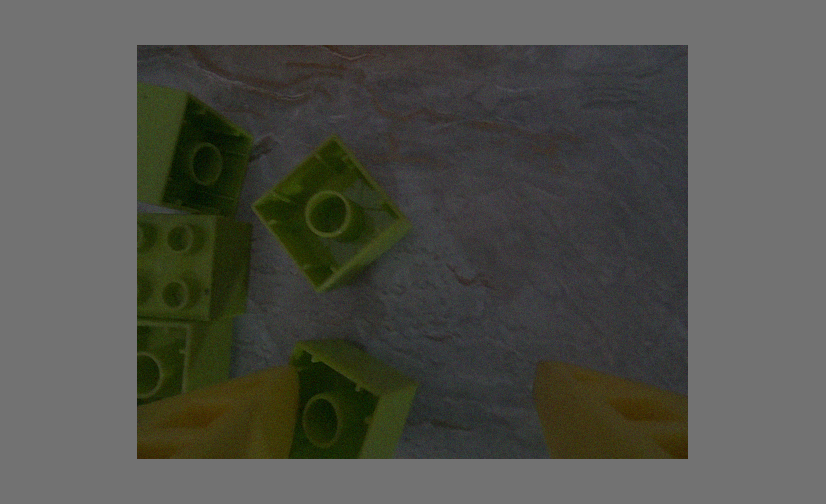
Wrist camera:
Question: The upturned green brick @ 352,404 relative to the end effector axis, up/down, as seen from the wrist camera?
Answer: Down by 0.8 centimeters

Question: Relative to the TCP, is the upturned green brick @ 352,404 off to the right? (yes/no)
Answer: No

